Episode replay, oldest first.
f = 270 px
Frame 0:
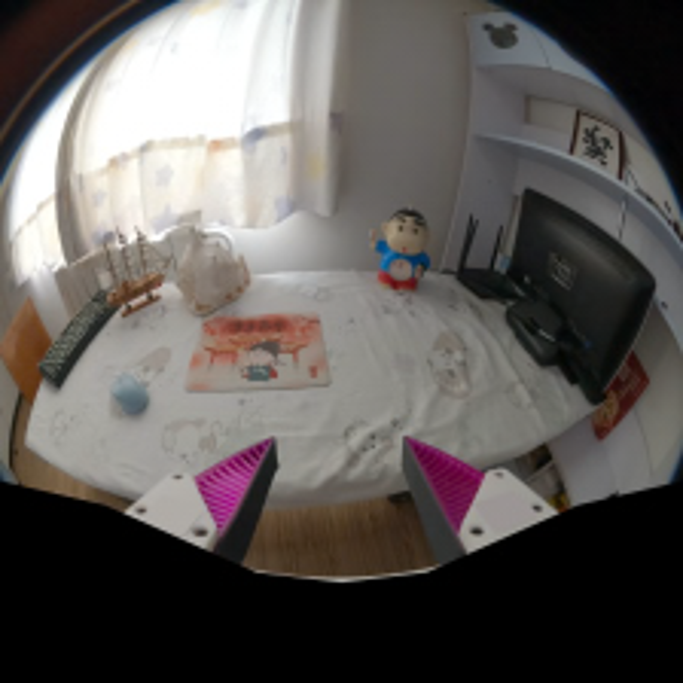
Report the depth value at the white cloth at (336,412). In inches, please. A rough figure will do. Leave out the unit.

16

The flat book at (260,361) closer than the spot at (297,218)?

Yep

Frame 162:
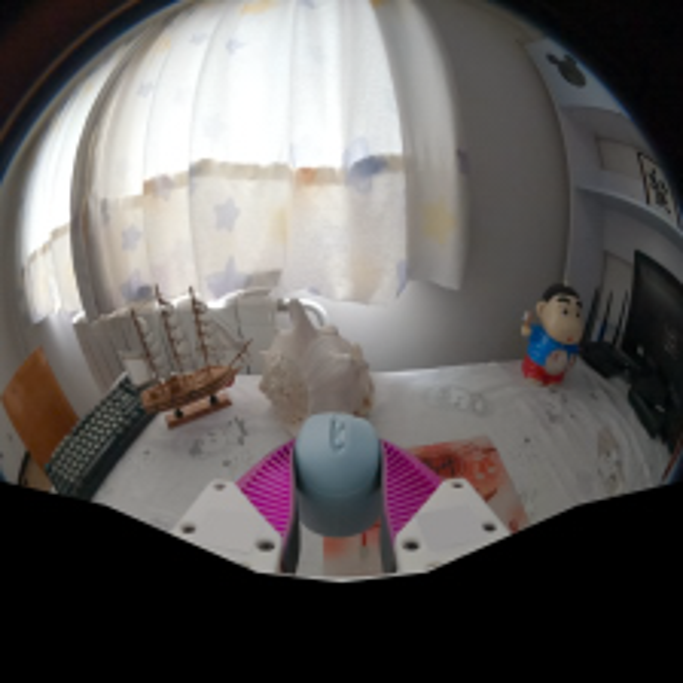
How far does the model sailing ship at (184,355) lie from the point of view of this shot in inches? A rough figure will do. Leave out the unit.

14

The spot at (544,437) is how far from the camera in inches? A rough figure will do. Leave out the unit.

13

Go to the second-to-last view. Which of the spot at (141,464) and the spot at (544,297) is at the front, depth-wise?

spot at (141,464)

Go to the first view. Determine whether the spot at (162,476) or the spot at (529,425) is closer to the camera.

spot at (162,476)

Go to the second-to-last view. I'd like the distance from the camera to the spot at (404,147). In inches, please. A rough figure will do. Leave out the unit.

27

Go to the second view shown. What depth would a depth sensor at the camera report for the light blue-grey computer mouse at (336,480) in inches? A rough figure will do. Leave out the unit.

4

